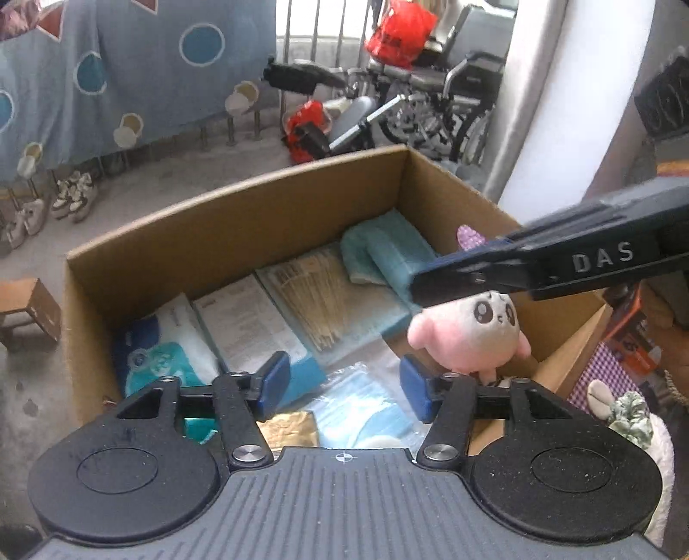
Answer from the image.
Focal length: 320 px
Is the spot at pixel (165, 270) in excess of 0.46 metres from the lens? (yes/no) no
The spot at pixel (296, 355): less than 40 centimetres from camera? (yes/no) yes
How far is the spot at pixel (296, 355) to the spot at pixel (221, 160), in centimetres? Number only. 138.6
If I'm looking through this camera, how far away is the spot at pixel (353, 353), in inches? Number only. 10.2
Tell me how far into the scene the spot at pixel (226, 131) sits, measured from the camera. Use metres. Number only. 1.420
